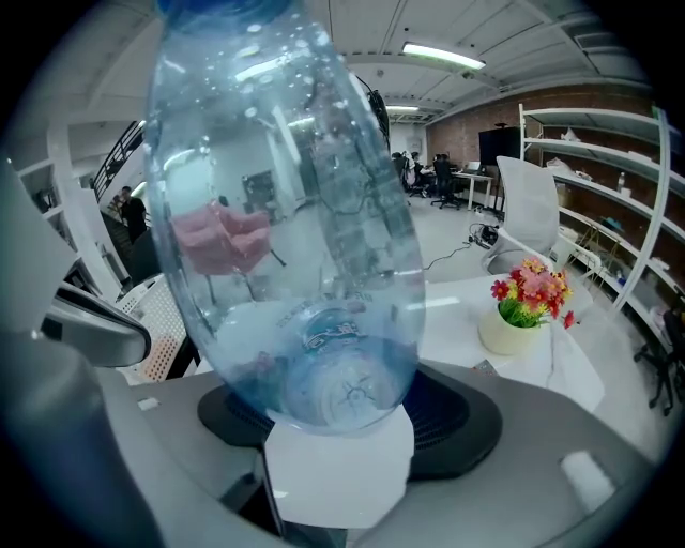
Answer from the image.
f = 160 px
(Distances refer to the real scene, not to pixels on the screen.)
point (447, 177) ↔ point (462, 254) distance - 2.53m
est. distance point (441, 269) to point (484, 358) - 1.16m
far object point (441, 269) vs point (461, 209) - Point (461, 209)
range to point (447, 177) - 2.73m
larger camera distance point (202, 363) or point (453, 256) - Point (453, 256)
